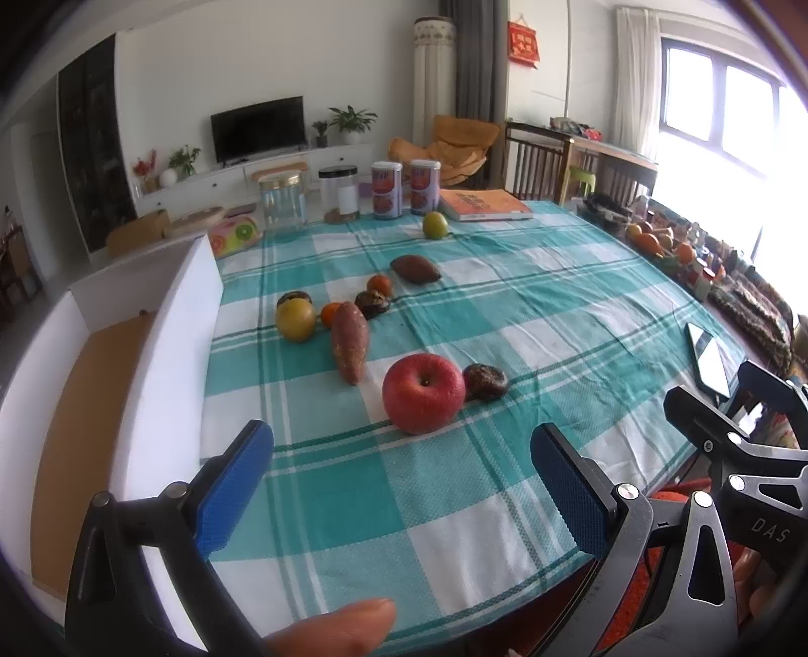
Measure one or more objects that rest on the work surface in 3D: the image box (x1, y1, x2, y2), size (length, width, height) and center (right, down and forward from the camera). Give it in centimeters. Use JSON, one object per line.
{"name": "red apple", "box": [382, 353, 466, 434], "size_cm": [6.2, 5.0, 5.6], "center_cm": [1.5, 6.2, 25.3]}
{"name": "sweet potato", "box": [331, 302, 369, 385], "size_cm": [7.8, 3.6, 4.1], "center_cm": [-5.4, 1.7, 31.6]}

